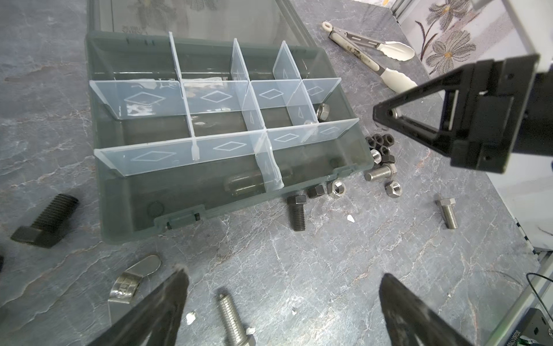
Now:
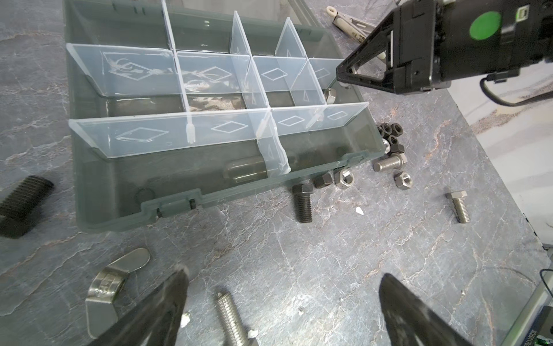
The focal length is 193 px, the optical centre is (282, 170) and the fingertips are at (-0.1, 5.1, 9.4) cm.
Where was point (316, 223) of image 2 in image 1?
[309, 230]
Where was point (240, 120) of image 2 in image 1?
[240, 140]
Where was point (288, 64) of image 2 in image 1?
[284, 84]
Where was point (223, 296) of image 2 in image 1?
[224, 298]
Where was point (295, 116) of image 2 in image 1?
[290, 133]
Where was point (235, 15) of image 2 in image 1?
[235, 43]
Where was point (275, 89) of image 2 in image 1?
[272, 106]
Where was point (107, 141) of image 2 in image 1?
[123, 162]
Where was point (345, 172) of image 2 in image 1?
[337, 183]
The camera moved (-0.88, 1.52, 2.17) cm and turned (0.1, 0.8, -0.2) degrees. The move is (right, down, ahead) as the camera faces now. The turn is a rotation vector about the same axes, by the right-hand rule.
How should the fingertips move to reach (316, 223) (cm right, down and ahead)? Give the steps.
Same point in image 1: (309, 230)
Lens distortion: small
Without the rotation = (309, 230) rotated by (-0.1, -0.8, 0.2) degrees = (306, 230)
Parallax in x = 306 − 316 = -10 px
Pixels from centre = 306 − 282 = 24 px
Depth = (focal length × move right − pixels from centre × move ahead) / parallax = (193 × (-0.88) − 24 × 2.17) / (-10) = (-169.84 − 52.08) / (-10) = -221.92 / (-10) = 22.2 cm
Right of the camera ≈ 3.9 cm
Down from the camera ≈ 5.6 cm
Offset = (right, down, depth) − fingertips = (3.9, 5.6, 22.2) − (-0.1, 5.1, 9.4) = (4.0, 0.5, 12.8) cm
Between the fingers? no
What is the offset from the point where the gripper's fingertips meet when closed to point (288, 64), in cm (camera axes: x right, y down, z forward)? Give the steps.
Same point in image 1: (284, 84)
Lens distortion: small
Without the rotation = (284, 84) rotated by (-0.1, -0.8, 0.2) degrees = (282, 84)
Parallax in y = 84 − 64 = 20 px
Pixels from centre = 84 − 170 = -86 px
Depth = (focal length × move down − pixels from centre × move ahead) / parallax = (193 × 1.52 − (-86) × 2.17) / 20 = (293.36 − (-186.62)) / 20 = 479.98 / 20 = 24.0 cm
Right of the camera ≈ 0.8 cm
Down from the camera ≈ -12.4 cm
Offset = (right, down, depth) − fingertips = (0.8, -12.4, 24.0) − (-0.1, 5.1, 9.4) = (0.9, -17.5, 14.6) cm
Between the fingers? no
